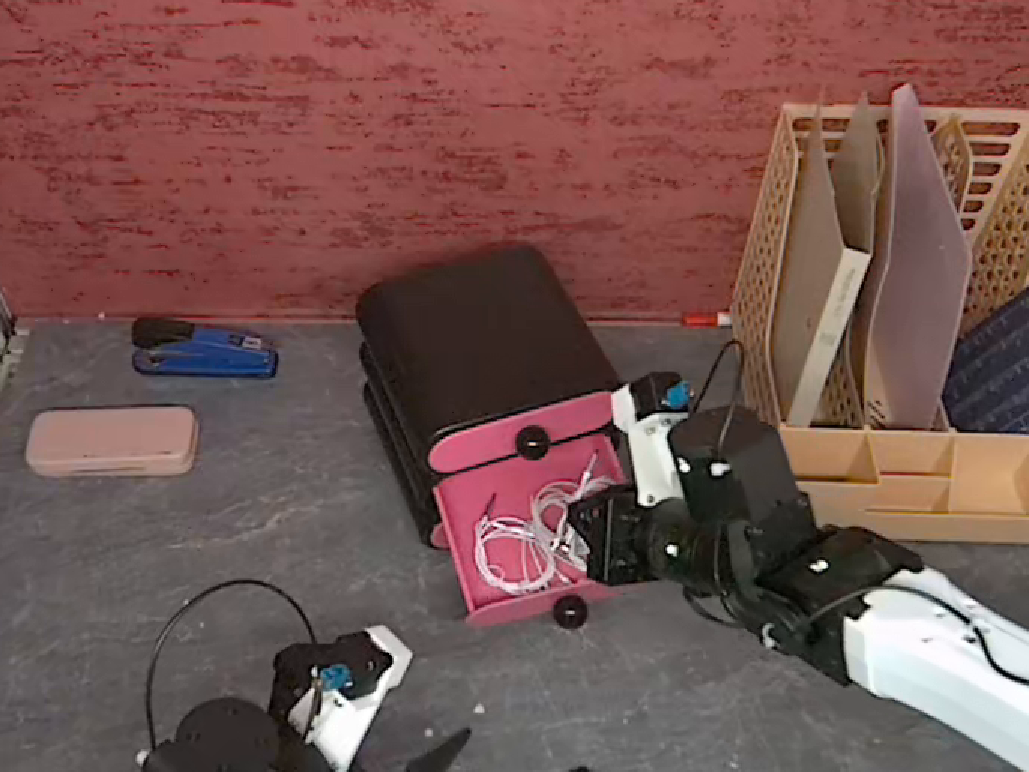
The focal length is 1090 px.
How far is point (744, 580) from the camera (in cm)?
64.6
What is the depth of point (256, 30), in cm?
98.7
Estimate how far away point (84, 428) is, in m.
1.123
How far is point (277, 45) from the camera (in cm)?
99.4
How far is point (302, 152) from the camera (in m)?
1.090
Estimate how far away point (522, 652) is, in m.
0.975
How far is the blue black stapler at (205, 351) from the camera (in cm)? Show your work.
Edges: (131, 345), (279, 357)
Physical size ≈ 16.1 cm
Size in the image = √((279 − 131)² + (357 − 345)²) = 148 px
Depth = focal length × physical size / size in the image = 1090 × 16.1 / 148 = 118.6 cm
